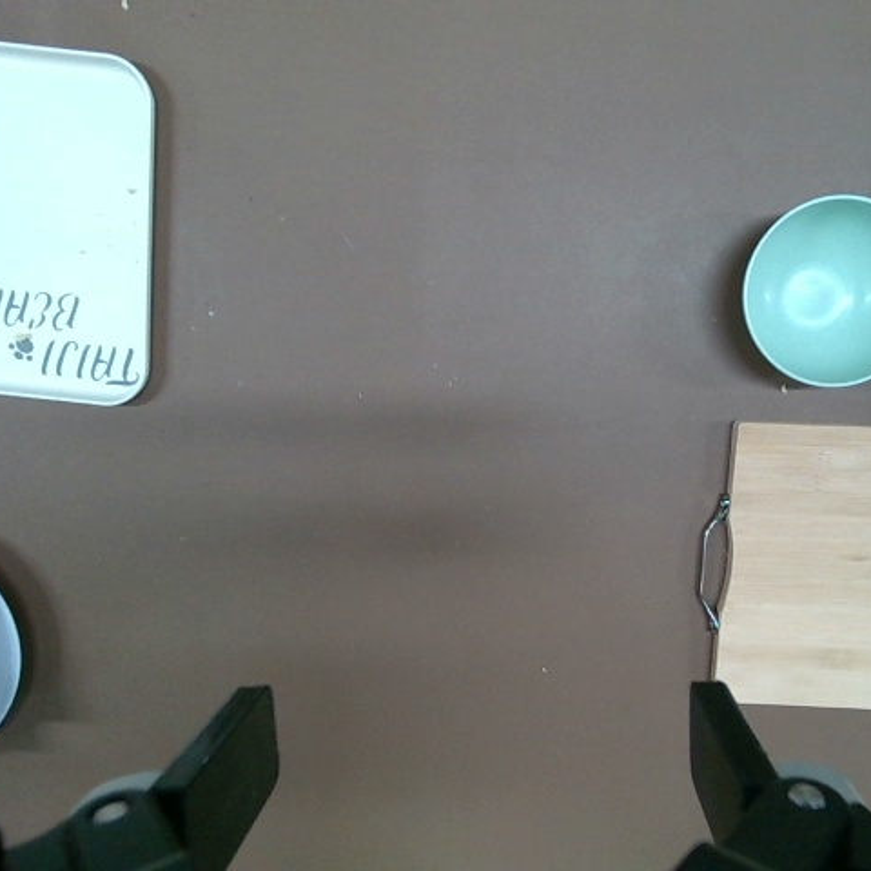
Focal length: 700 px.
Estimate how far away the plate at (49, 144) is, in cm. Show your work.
Physical span: about 26.7 cm
Edges: (50, 49), (50, 398)
Apparent span = 398 - 49 = 349 px
Depth = focal length * physical span / apparent span = 700 * 26.7 / 349 = 53.6 cm
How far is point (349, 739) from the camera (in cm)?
60.7
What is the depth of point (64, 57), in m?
0.530
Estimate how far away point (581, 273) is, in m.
0.547
